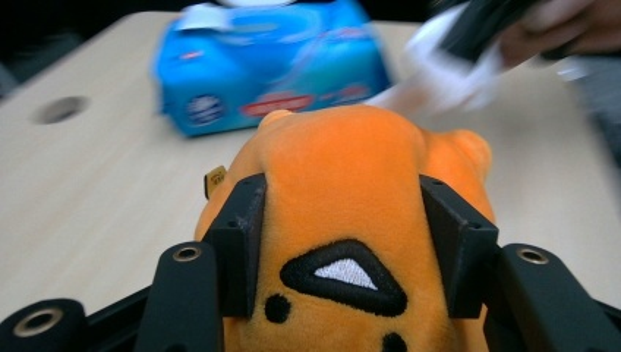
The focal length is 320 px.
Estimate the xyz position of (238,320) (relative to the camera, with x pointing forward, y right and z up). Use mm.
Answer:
(78, -18, -36)

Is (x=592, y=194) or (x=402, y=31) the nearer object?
(x=592, y=194)

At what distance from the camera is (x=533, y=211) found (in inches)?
8.70

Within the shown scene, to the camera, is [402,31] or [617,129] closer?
[402,31]

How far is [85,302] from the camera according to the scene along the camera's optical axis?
20.1cm

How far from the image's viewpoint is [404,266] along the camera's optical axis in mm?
82

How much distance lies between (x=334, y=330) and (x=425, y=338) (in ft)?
0.07

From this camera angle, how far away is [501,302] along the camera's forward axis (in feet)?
0.22

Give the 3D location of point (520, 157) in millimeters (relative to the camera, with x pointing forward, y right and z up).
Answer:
(254, 169, 15)

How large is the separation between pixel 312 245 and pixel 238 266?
0.83 inches

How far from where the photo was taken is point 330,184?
0.297 ft

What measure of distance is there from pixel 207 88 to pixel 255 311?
8.66 inches

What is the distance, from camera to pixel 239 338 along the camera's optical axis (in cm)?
7.7

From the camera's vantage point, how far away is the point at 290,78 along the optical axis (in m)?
0.26

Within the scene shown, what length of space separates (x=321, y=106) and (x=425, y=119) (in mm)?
96

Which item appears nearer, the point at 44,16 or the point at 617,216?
the point at 617,216

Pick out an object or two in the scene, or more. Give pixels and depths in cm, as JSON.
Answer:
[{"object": "toy", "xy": [344, 162], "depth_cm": 9.3}]

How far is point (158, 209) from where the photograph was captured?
0.807ft
